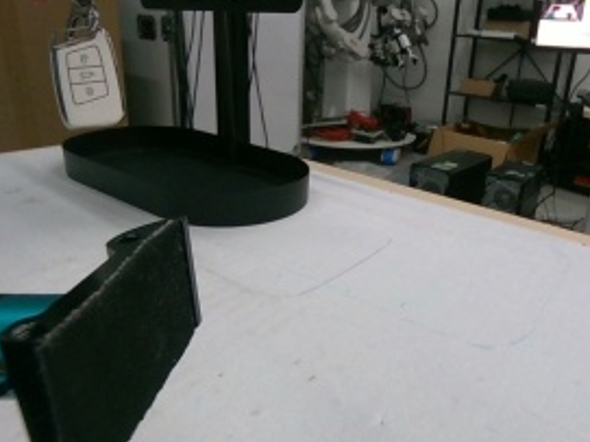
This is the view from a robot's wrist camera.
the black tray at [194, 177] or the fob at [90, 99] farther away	black tray
